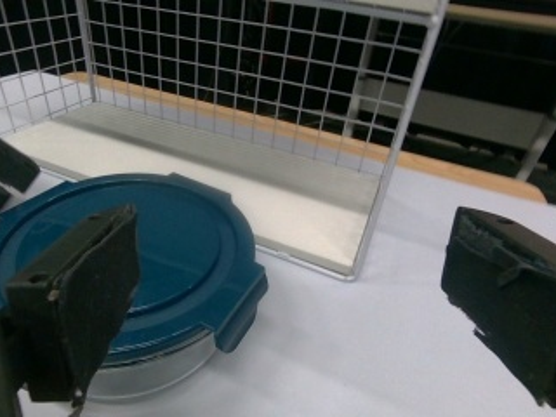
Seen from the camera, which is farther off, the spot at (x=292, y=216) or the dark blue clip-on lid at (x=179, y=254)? the spot at (x=292, y=216)
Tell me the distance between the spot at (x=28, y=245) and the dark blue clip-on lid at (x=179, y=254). 3.2 inches
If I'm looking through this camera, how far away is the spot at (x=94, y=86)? 19.4 inches
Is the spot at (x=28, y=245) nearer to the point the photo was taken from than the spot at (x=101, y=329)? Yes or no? no
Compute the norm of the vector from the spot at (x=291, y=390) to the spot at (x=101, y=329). 6.8 inches
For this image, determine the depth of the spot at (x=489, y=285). 3.4 inches
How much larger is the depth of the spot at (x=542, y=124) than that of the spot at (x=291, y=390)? 53.0 inches
